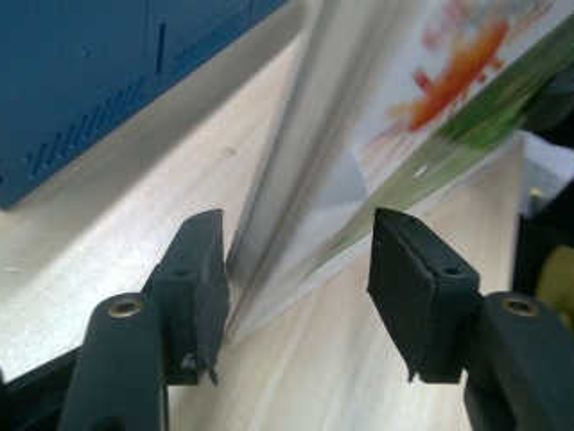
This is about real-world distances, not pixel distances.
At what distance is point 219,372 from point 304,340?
0.034 meters

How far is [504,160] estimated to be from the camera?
0.259m

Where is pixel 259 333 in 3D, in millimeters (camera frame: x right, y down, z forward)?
(-10, 43, 140)

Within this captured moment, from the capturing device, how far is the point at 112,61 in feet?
0.444

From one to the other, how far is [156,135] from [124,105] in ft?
0.061

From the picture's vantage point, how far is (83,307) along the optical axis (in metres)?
0.123

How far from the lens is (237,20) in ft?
0.702

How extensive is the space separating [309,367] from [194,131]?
0.114m

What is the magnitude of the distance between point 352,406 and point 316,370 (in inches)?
0.68

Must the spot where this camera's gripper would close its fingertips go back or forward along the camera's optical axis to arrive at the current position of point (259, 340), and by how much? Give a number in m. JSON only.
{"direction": "forward", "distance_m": 0.026}

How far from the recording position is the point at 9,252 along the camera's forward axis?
124mm

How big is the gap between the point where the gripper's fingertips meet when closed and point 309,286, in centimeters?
4.8

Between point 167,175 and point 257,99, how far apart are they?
0.237 feet

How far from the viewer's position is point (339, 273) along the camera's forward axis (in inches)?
6.57

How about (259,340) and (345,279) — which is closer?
(259,340)

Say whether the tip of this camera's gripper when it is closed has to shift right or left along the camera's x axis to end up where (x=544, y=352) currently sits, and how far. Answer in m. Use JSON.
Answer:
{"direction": "right", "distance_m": 0.028}

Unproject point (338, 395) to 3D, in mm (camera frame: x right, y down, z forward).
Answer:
(18, 64, 139)

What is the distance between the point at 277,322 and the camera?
145 mm

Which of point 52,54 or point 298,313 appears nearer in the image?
point 52,54

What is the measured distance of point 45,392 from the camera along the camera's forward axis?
0.065m

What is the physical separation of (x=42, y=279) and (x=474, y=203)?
214 millimetres

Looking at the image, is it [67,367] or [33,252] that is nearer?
[67,367]

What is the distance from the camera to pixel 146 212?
0.149 meters

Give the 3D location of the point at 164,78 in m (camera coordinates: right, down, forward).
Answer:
(-0.057, -0.064, 0.177)

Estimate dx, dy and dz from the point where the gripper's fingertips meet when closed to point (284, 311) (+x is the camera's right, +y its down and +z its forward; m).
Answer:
(-0.004, 0.030, 0.035)

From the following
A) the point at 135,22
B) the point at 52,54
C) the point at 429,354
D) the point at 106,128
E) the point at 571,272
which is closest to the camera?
the point at 429,354

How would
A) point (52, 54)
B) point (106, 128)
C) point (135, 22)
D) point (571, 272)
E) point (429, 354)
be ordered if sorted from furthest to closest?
point (571, 272)
point (106, 128)
point (135, 22)
point (52, 54)
point (429, 354)
